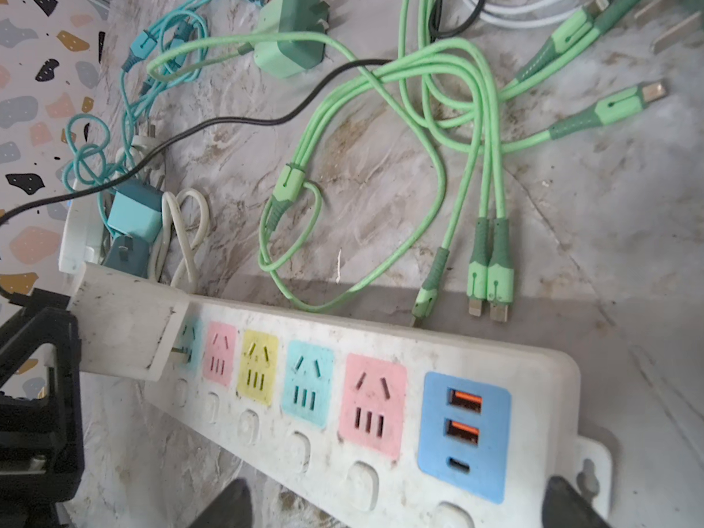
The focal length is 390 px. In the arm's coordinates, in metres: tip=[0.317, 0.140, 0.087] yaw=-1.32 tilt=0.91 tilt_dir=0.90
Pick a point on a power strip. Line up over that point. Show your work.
Power strip: at (411, 428)
Spot straight below the gripper: (471, 469)
Offset right in the picture: about -0.023 m
Offset up in the picture: about 0.009 m
Picture right, in the arm's axes = (cos(yaw), sin(yaw)) = (cos(-1.32), sin(-1.32)) = (0.248, -0.969)
Picture up, in the arm's axes = (-sin(yaw), cos(yaw)) = (0.969, 0.248)
Move = offset right * picture right + offset up * picture up = -0.023 * (0.248, -0.969) + 0.009 * (0.969, 0.248) = (0.003, 0.025) m
New position = tip + move = (0.317, 0.140) + (0.003, 0.025) = (0.320, 0.165) m
Distance to move = sqrt(0.003^2 + 0.025^2) = 0.025 m
Lined up before the move (within 0.02 m)? 0.025 >= 0.02, so no
